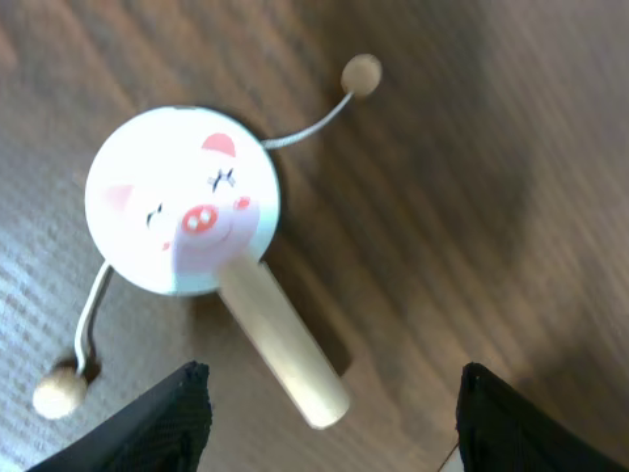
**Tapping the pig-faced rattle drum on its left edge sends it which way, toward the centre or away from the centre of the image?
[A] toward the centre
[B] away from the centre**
A

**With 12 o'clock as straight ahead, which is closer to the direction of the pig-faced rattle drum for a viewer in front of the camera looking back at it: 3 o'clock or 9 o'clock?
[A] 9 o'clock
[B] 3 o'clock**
B

